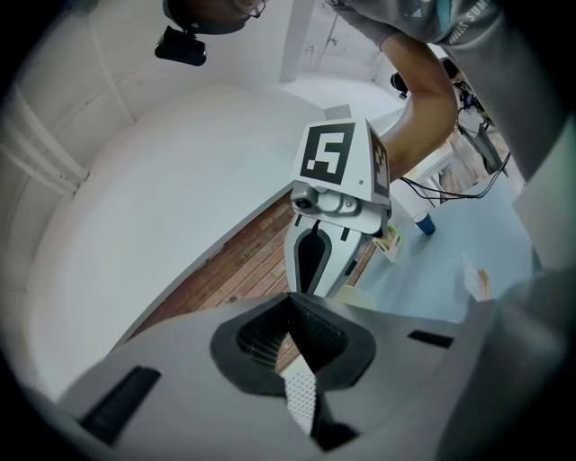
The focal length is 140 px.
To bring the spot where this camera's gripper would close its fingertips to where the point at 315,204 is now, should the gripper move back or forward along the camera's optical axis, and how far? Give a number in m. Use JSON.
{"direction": "forward", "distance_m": 0.026}

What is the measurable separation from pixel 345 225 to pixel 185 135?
3.707 feet

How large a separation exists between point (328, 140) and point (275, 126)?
98.3 cm

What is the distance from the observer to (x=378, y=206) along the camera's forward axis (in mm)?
104

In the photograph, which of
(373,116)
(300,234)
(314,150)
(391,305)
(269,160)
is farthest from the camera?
(373,116)

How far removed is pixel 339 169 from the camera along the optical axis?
10.3cm

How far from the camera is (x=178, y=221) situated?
20.51 inches

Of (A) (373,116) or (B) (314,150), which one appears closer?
(B) (314,150)

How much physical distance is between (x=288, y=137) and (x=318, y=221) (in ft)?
2.95

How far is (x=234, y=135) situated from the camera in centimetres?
74.6

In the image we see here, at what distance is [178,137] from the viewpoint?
2.228 feet

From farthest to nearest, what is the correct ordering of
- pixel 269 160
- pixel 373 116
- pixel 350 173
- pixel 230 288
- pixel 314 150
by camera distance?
pixel 373 116 > pixel 269 160 > pixel 230 288 > pixel 314 150 > pixel 350 173

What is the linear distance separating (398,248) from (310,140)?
741 mm

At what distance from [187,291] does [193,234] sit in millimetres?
305

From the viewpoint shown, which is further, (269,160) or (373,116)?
(373,116)

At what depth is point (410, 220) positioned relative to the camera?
28.14 inches

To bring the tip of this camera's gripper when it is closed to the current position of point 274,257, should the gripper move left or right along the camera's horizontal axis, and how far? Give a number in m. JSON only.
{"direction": "left", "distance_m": 0.077}

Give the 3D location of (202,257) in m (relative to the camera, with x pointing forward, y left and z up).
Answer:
(0.541, 0.377, -0.135)

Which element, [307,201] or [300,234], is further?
[300,234]

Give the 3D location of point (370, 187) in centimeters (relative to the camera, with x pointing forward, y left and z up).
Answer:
(8.6, -5.8, 2.8)

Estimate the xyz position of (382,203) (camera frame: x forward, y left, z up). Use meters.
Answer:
(0.102, -0.080, 0.021)

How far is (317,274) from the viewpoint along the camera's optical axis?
0.437 feet

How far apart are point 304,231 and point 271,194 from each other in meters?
0.53

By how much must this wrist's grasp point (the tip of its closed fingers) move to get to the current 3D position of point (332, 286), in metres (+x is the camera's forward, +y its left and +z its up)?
(0.010, -0.034, -0.003)

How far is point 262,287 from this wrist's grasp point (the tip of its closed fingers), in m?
0.59

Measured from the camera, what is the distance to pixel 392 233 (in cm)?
60.0

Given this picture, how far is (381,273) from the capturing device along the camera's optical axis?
0.60m
